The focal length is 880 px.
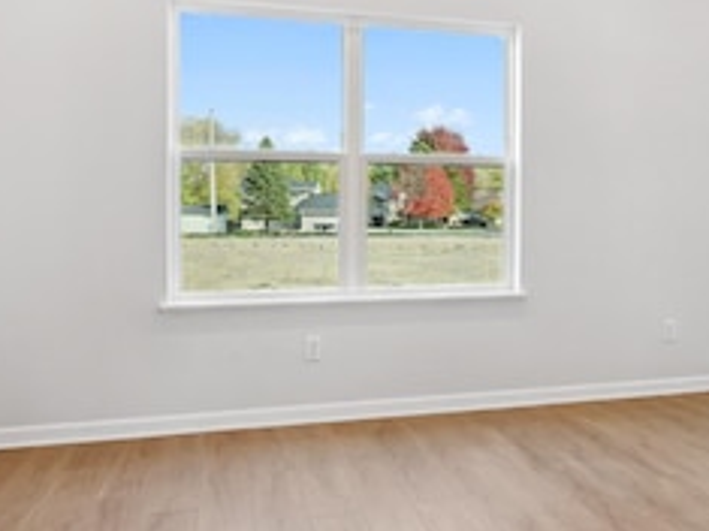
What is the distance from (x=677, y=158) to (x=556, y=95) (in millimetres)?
860

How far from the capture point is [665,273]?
5039 millimetres

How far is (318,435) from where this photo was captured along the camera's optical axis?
4534 mm

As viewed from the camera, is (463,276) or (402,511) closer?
(402,511)

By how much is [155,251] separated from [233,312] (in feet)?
1.55

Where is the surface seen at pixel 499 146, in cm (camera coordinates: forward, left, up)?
(502, -85, 69)

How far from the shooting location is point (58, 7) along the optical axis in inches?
182

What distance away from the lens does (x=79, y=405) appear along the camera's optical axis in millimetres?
4690

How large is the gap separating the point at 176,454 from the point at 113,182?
4.42 ft

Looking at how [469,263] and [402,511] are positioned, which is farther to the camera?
[469,263]

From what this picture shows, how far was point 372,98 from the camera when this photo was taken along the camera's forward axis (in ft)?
16.2

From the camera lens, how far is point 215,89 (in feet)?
15.9

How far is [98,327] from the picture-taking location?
4.69 meters

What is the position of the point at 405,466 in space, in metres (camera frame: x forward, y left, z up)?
(3.90, -0.25, -0.87)

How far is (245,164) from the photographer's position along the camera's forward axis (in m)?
4.88

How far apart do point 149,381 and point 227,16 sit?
1891mm

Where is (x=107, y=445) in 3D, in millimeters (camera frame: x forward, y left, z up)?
(4621, 1094, -844)

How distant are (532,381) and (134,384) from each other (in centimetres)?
205

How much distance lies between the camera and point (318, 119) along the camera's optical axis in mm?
4922

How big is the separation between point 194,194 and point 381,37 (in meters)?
1.30
